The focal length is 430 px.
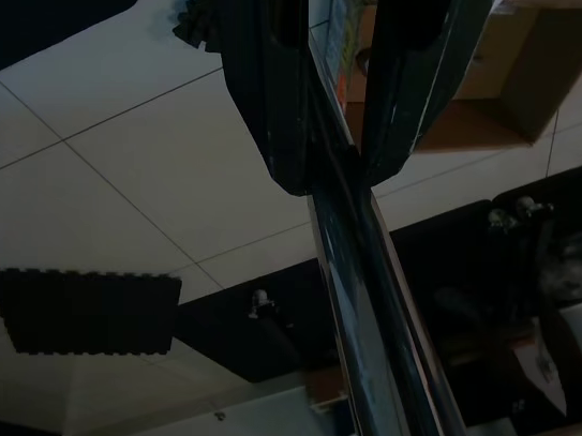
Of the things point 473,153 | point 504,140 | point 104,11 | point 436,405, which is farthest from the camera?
point 473,153

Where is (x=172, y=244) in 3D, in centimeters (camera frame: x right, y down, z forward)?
(-33.5, 7.4, 118.6)

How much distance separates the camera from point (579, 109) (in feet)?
3.432

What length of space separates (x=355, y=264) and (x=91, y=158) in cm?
95.9

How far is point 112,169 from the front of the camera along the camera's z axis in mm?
954

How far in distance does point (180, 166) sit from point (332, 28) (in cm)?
44.9

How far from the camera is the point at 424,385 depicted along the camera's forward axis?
0.077 metres

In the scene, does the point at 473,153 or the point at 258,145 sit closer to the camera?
the point at 258,145

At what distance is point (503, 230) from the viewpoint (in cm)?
126.4

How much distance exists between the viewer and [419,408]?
7.5cm

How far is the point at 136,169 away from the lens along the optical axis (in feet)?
3.168

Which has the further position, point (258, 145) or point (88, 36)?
point (88, 36)

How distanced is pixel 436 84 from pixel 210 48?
2.484 ft

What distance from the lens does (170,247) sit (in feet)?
3.913

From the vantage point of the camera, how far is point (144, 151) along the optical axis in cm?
93.5

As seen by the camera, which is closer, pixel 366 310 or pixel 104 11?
pixel 366 310

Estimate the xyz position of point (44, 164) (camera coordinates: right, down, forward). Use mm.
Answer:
(-532, -116, 914)

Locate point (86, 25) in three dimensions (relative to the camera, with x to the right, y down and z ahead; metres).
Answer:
(-0.346, -0.326, 0.724)

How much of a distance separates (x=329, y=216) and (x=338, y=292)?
0.017 meters

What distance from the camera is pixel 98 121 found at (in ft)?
2.835

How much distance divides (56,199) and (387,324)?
1.076 metres

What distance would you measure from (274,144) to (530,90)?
967mm

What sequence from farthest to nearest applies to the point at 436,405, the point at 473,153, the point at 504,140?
the point at 473,153 > the point at 504,140 > the point at 436,405
